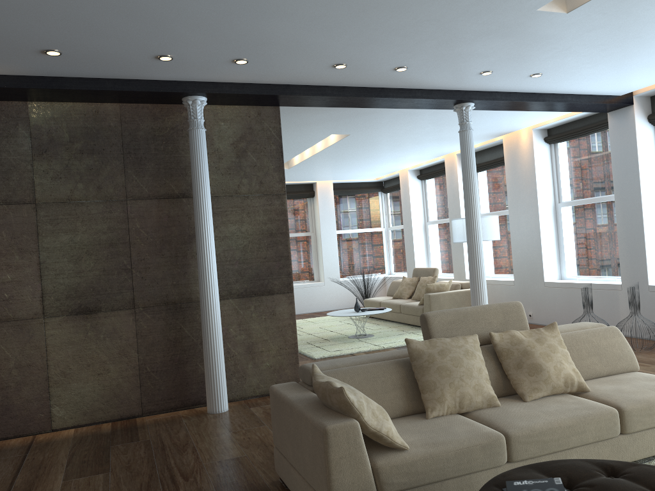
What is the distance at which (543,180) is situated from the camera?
28.4 ft

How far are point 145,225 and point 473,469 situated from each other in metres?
3.67

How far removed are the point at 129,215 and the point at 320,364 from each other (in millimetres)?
2692

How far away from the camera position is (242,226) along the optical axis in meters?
5.61

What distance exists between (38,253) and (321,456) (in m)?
3.52

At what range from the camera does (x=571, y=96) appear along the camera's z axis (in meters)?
6.60

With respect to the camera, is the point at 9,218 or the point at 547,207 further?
the point at 547,207

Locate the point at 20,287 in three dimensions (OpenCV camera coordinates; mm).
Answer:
(-2651, 362, 4903)

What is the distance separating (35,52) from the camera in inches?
162

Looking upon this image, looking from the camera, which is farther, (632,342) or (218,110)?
(632,342)

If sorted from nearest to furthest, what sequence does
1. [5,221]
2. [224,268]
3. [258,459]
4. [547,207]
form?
[258,459] → [5,221] → [224,268] → [547,207]

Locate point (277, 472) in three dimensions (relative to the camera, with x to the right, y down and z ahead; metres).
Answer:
(-0.31, 1.39, 3.47)

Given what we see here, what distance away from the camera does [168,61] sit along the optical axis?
452 cm

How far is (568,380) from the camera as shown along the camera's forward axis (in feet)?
11.6

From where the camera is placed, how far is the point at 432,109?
20.9ft

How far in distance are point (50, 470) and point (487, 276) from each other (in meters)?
8.14

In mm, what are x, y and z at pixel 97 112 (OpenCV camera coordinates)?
(-2098, -1217, 5175)

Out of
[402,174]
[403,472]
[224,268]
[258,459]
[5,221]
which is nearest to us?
[403,472]

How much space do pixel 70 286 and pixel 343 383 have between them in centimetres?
317

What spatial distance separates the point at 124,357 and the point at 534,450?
144 inches

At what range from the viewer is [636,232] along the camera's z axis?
23.1ft

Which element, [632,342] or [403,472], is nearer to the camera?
[403,472]

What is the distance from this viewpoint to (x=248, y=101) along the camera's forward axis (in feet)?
18.0
